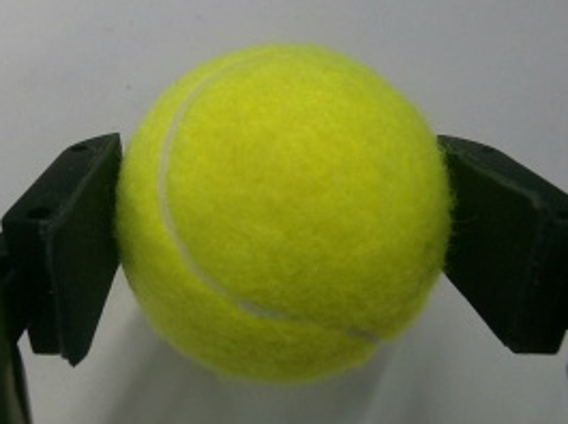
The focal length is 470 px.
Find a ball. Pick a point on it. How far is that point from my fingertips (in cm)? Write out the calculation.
Where the fingertips would meet: pixel (266, 187), depth: about 10.8 cm
Ball: pixel (286, 208), depth: about 8.2 cm
Ahead = object depth - fingertip depth = 8.2 - 10.8 = -2.6 cm
Right of the fingertips: about 0.2 cm
Down from the fingertips: about 0.5 cm
Straight-line distance = sqrt(ahead^2 + right^2 + down^2) = sqrt((-2.6)^2 + 0.2^2 + 0.5^2) = 2.7 cm
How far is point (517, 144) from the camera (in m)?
0.17
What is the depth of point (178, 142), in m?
0.09
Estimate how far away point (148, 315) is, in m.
0.10
